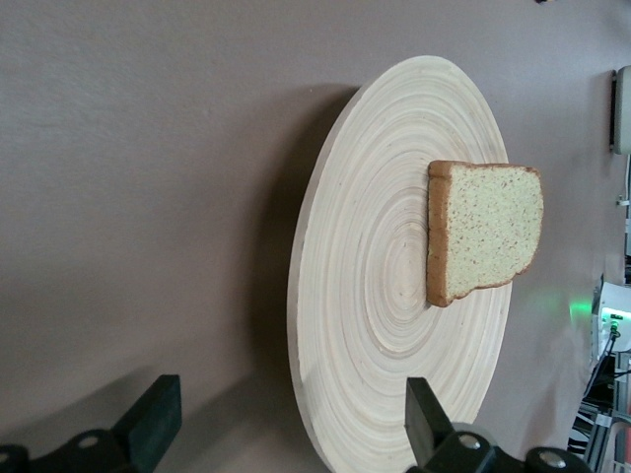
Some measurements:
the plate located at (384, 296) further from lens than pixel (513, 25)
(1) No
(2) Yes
(1)
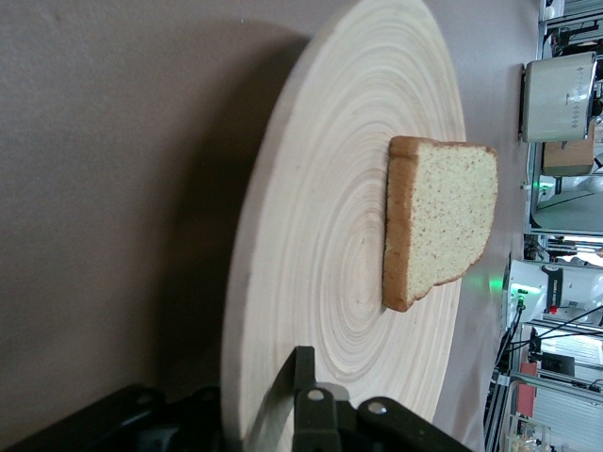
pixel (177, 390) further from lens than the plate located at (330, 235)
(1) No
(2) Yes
(1)
